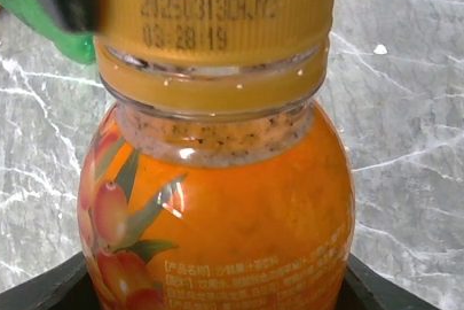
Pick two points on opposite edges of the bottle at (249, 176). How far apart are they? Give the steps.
Physical size ≈ 5.5 cm
Edge pixels: (81, 176), (350, 176)
Size in the image = 350 - 81 = 269 px
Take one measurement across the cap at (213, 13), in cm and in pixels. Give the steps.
Physical size ≈ 3.4 cm
Edge pixels: (100, 13), (331, 13)
Size in the image = 331 - 100 = 231 px
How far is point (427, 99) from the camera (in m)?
0.326
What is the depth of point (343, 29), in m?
0.354
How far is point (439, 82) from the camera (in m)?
0.325
